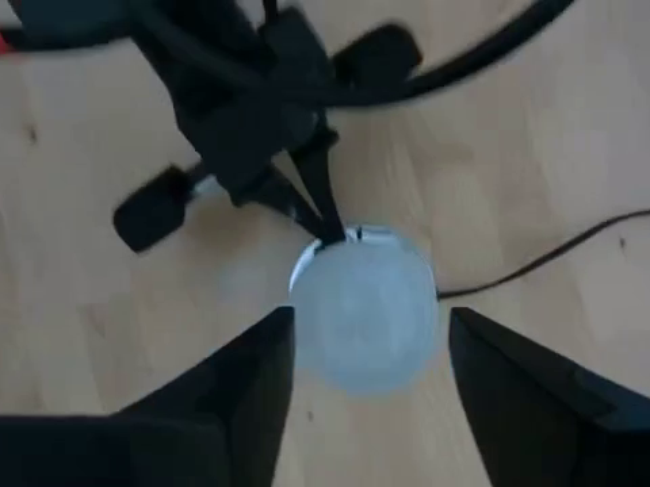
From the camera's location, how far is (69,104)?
0.329 meters

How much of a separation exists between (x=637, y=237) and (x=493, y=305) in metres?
0.110

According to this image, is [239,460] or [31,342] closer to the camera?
[239,460]

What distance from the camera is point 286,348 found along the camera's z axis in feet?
0.297

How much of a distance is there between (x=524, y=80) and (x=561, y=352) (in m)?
0.192

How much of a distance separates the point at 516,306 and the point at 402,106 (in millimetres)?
162

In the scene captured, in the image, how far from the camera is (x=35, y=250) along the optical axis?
323mm

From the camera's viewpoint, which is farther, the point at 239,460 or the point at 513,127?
the point at 513,127

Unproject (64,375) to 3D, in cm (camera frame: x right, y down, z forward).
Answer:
(-18.9, 9.6, 31.6)

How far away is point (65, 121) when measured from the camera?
0.328 meters

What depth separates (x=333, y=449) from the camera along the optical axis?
304 mm

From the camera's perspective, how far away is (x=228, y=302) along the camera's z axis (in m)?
0.312

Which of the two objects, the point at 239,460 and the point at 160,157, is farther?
the point at 160,157

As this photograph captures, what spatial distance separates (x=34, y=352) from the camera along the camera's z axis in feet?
1.045

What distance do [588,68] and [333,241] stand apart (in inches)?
8.58

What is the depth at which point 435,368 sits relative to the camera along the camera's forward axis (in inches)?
11.98

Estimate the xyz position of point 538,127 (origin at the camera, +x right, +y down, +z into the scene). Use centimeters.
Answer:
(15.0, -8.1, 30.5)

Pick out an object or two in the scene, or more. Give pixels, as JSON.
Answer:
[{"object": "bulb", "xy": [363, 325]}]
